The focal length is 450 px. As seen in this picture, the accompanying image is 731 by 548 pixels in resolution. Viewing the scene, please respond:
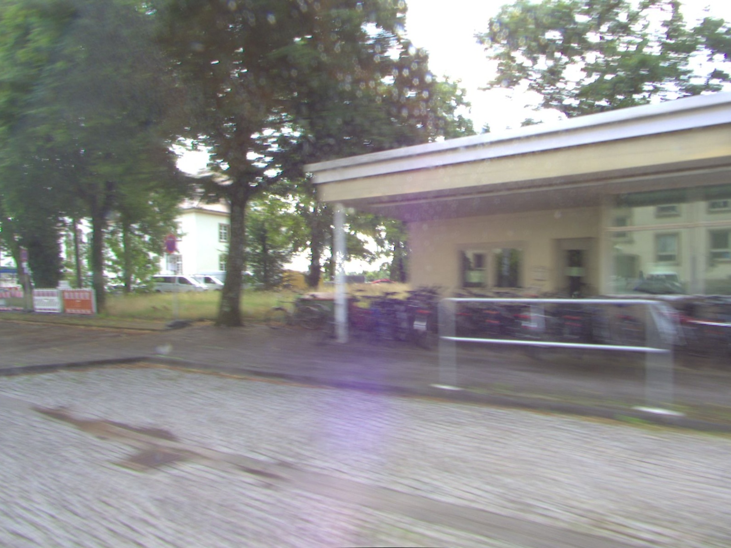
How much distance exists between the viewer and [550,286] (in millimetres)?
11095

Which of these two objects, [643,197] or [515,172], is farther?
[643,197]

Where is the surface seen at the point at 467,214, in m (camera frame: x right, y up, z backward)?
(2.79, 1.54, -12.08)

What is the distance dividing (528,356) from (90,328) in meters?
13.9

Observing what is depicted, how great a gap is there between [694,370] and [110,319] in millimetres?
17720

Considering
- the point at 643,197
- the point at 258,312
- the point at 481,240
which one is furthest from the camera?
the point at 258,312

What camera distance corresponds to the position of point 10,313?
793 inches

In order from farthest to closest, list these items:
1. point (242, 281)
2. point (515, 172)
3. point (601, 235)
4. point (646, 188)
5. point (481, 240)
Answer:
point (242, 281)
point (481, 240)
point (601, 235)
point (646, 188)
point (515, 172)

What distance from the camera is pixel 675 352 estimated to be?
22.7 feet

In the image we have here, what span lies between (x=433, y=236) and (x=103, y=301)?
14687mm

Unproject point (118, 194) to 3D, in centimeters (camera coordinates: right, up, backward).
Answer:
(-1087, 336, -2051)

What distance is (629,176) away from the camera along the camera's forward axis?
722cm

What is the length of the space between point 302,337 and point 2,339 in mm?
8704

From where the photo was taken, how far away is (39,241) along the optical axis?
91.4 feet

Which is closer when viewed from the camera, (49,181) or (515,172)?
(515,172)

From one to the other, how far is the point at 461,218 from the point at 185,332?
8085 millimetres

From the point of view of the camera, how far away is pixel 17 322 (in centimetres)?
1772

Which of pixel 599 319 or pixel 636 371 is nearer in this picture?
pixel 636 371

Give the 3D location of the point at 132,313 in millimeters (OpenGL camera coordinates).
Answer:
(-8970, -1458, -17848)

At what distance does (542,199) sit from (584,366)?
13.7ft

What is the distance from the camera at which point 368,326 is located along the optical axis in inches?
381

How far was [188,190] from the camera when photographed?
40.6 ft

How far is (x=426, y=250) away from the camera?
42.7 feet
